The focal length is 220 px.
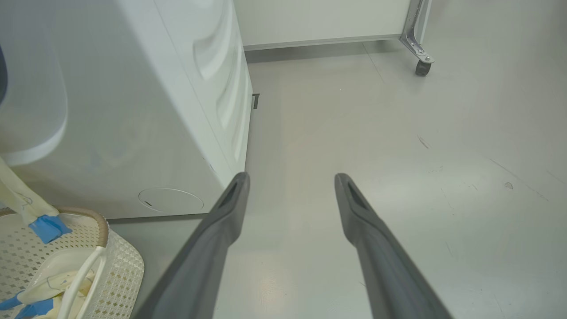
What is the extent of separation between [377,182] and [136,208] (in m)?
0.447

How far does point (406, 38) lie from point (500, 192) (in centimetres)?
55.3

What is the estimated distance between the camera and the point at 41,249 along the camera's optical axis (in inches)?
14.03

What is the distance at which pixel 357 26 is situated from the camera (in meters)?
0.695

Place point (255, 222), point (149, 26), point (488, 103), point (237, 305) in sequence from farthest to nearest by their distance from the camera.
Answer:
point (488, 103), point (255, 222), point (237, 305), point (149, 26)

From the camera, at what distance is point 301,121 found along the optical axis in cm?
57.5

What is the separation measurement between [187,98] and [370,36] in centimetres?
71.7

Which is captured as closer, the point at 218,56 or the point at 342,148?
the point at 218,56

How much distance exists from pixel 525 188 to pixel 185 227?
0.652m

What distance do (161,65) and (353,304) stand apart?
0.377 metres

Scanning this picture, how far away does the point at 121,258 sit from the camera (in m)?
0.296

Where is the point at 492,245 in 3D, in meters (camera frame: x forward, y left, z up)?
(0.344, -0.342, -0.140)

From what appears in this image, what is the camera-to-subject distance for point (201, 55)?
0.271 meters

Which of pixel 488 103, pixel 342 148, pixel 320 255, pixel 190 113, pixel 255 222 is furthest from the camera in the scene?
pixel 488 103

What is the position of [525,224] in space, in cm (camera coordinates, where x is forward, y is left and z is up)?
(35.8, -41.8, -11.3)

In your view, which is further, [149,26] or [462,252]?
[462,252]

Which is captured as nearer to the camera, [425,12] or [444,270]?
[444,270]

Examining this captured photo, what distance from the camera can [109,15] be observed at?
14.6 cm

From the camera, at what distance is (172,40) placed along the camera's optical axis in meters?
0.204

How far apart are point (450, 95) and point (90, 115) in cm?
77.3

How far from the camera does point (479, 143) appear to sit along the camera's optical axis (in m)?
0.480

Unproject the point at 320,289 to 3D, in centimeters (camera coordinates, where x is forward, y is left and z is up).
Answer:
(32.8, -5.6, -19.5)

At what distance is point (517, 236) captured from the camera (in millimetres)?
348
